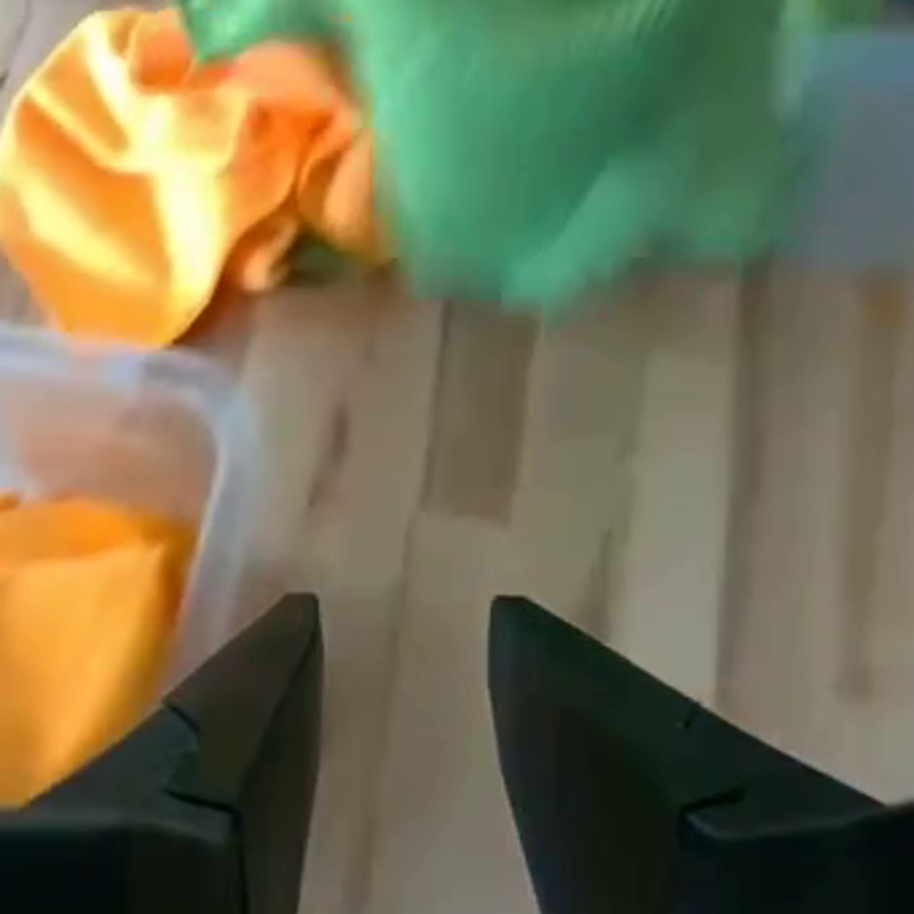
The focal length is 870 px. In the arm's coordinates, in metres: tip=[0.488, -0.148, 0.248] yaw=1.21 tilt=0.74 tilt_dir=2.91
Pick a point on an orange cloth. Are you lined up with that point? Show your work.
Orange cloth: at (172, 162)
Where the gripper would land if lowered vertically: (438, 776)
Gap right in the picture: about -0.113 m
Gap up in the picture: about 0.278 m
Picture right, in the arm's axes = (cos(yaw), sin(yaw)) = (cos(1.21), sin(1.21)) = (0.353, 0.936)
Picture up, in the arm's axes = (-sin(yaw), cos(yaw)) = (-0.936, 0.353)
Move = gap right * picture right + gap up * picture up = -0.113 * (0.353, 0.936) + 0.278 * (-0.936, 0.353) = (-0.300, -0.008) m
Target = tip + move = (0.488, -0.148) + (-0.300, -0.008) = (0.188, -0.156) m
Length of the move = sqrt((-0.300)^2 + (-0.008)^2) = 0.300 m
Lined up (within 0.02 m)? 0.300 >= 0.02, so no
